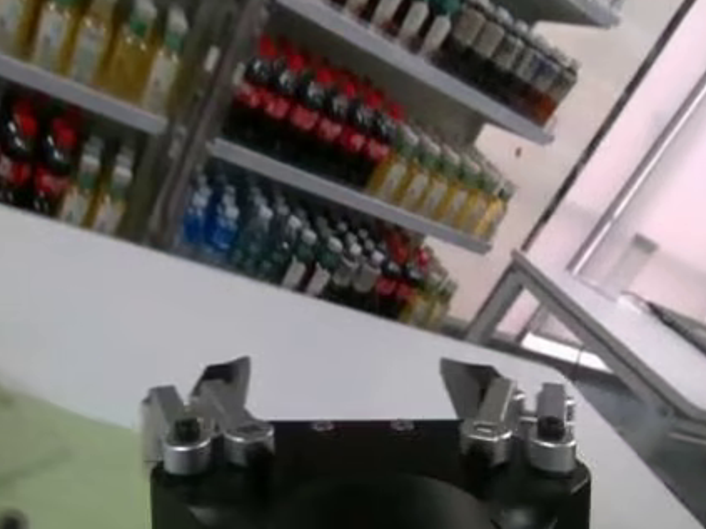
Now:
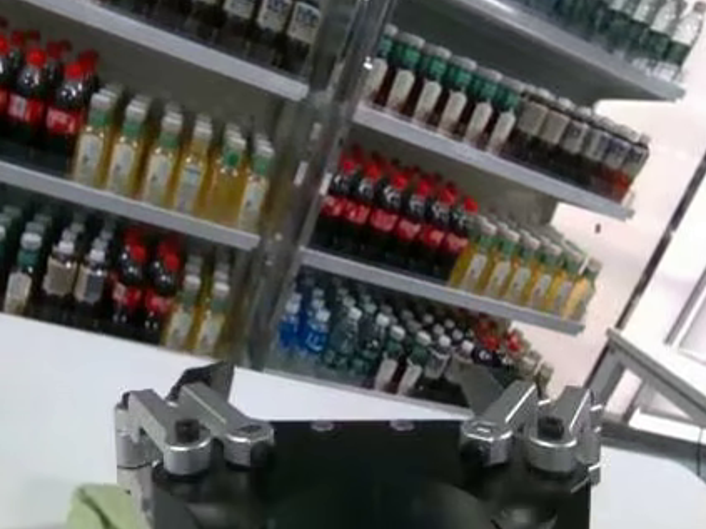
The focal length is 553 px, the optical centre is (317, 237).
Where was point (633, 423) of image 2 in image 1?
[525, 343]
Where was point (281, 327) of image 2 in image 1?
[186, 221]
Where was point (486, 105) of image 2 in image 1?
[423, 6]
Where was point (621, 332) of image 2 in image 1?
[526, 255]
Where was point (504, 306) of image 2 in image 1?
[419, 220]
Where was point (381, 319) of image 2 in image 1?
[293, 222]
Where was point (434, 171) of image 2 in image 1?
[362, 71]
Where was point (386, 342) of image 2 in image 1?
[296, 246]
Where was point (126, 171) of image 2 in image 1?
[12, 25]
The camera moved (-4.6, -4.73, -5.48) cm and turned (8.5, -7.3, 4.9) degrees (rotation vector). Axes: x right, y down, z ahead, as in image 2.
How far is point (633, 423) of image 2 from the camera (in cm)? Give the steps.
Match in image 1: (525, 343)
Lens distortion: small
Corrected for the turn = (525, 343) rotated by (-8.5, 7.3, -4.9) degrees = (634, 417)
Parallax in y = 417 − 423 = -6 px, too small to triangulate
Depth by eye ≈ 265.1 cm
